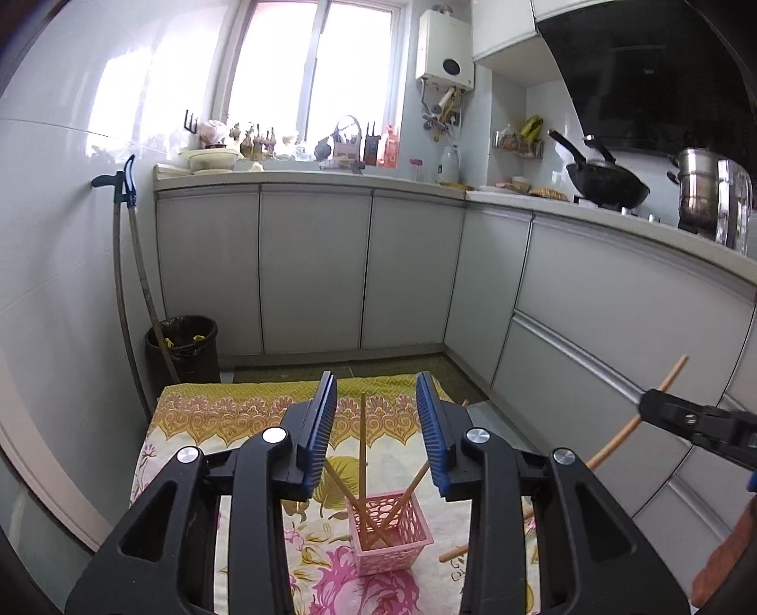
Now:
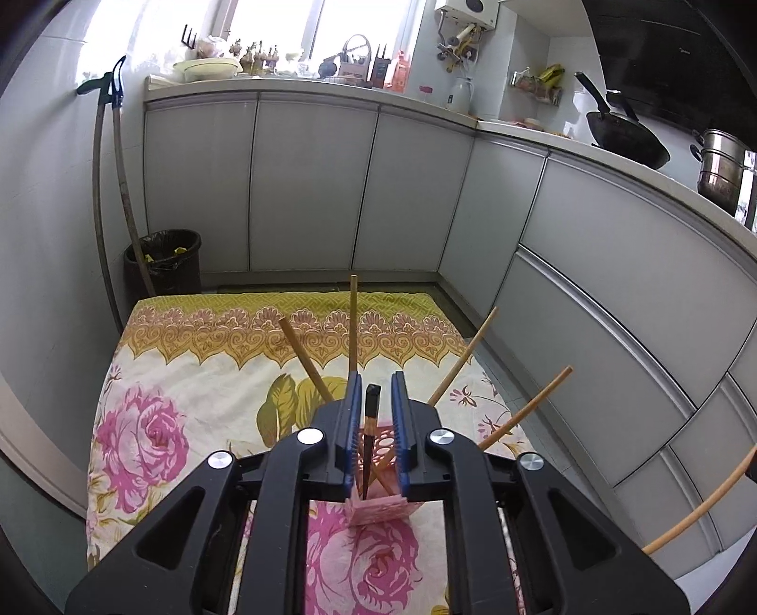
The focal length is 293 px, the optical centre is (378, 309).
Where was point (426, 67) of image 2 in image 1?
[414, 139]
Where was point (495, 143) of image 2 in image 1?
[483, 212]
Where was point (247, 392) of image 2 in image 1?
hidden
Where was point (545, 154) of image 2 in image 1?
[529, 218]
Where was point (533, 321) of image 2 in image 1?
[534, 381]
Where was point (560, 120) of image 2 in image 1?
[546, 171]
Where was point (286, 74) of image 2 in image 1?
[284, 157]
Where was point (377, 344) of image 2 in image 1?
[381, 425]
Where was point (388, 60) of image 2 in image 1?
[378, 137]
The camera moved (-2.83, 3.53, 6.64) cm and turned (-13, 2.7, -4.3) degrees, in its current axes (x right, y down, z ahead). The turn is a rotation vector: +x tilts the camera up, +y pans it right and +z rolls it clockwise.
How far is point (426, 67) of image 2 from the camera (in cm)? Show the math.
Same point in image 1: (414, 139)
Lens distortion: too large to triangulate
Depth by eye ≈ 115.9 cm
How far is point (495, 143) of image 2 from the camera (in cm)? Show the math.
Same point in image 1: (483, 212)
Lens distortion: too large to triangulate
Depth by eye ≈ 87.1 cm
